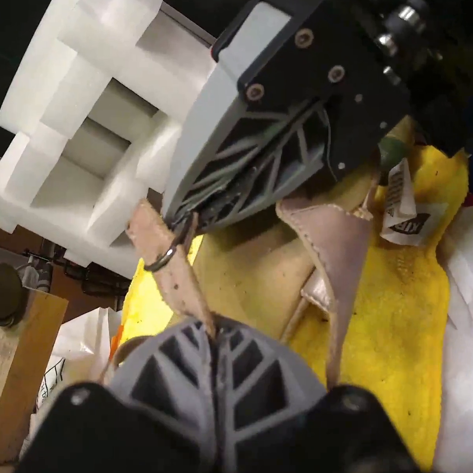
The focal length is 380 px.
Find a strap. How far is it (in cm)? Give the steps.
Pixel: (180, 272)
Endpoints: (155, 281), (189, 261)
Size in pixels = √((189 − 155)² + (281 − 261)²) = 39 px
Actual size ≈ 1.4 cm
Distance from the camera = focal length × actual size / size in pixels = 380 × 1.4 / 39 = 13.6 cm
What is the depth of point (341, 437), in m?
0.060
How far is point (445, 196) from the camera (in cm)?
17.2
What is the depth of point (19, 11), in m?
0.963
